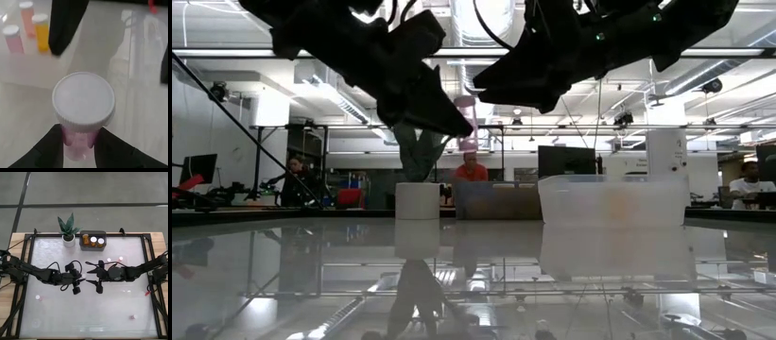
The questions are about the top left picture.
### For a 60mm opening, is the small pinkish bottle at pixel (81,113) narrow enough? (Y/N)
Y

### Need depth of the small pinkish bottle at pixel (81,113) from the camera. (in mm)
roughly 73mm

